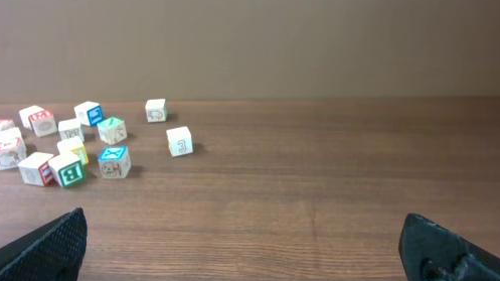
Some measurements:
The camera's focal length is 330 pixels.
**Should the TCP slide left or right to align with the baseball cube at pixel (116, 156)?
(1) left (2) right**
(1) left

**Distance of the baseball cube at pixel (116, 156) from the lens?
(1) 6.0 centimeters (2) 21.6 centimeters (3) 11.4 centimeters (4) 41.2 centimeters**
(4) 41.2 centimeters

